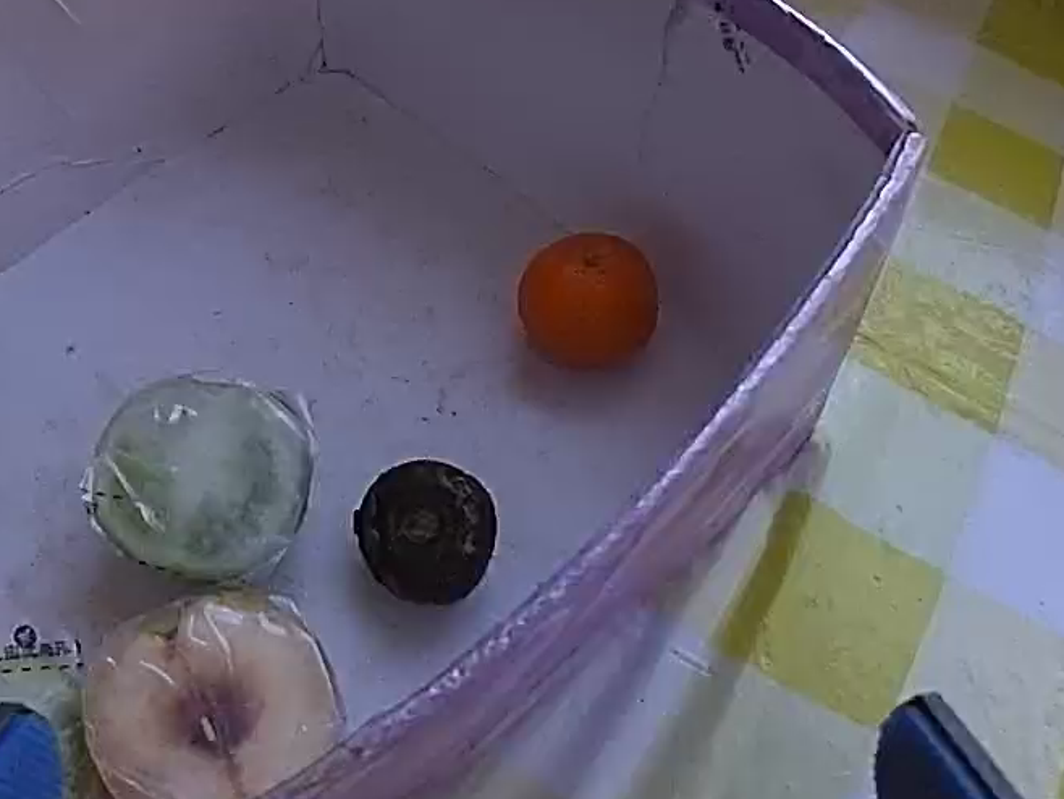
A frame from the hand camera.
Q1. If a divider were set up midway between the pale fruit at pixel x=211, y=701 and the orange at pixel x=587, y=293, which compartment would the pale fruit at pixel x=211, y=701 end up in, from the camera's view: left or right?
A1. Left

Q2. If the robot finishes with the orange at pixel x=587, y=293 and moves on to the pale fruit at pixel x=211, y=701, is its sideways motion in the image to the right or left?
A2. Left

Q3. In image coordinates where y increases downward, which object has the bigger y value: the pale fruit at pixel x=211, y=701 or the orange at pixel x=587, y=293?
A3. The pale fruit

